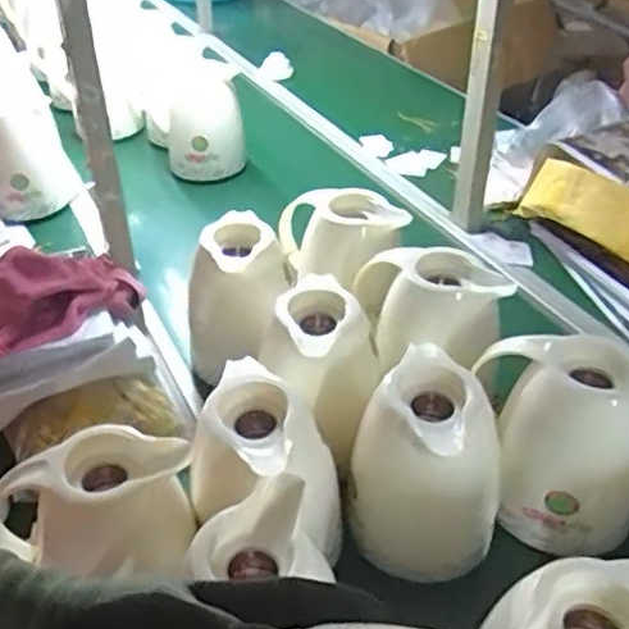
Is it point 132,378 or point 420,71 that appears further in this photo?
point 420,71

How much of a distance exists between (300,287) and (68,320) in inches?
10.76

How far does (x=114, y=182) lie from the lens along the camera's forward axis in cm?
92.2

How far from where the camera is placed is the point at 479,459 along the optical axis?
26.83 inches

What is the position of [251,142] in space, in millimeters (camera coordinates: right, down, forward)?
(-150, -407, 1741)

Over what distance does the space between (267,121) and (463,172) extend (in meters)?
0.560

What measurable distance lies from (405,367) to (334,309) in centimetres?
10.7

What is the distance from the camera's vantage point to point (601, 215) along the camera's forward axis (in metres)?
1.037

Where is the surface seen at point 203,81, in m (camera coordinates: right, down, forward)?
(-0.232, -0.485, 1.516)

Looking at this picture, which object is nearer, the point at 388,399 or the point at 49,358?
the point at 388,399

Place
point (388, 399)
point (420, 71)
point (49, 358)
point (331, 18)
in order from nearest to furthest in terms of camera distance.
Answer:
point (388, 399), point (49, 358), point (420, 71), point (331, 18)

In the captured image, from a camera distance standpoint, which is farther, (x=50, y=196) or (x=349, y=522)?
(x=50, y=196)

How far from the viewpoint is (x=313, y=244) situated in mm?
1007

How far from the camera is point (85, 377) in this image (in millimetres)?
839

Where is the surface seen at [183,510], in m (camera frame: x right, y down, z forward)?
(-0.115, 0.172, 0.647)

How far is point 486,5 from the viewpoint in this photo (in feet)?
3.587

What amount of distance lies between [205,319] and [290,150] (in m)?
0.856

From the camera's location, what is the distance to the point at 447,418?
702mm

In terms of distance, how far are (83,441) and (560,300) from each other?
2.378 ft

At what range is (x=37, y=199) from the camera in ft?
4.156

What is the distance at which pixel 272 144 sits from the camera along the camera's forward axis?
67.40 inches

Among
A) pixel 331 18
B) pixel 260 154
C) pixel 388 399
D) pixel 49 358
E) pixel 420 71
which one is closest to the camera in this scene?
pixel 388 399

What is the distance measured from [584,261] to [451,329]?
33.2cm
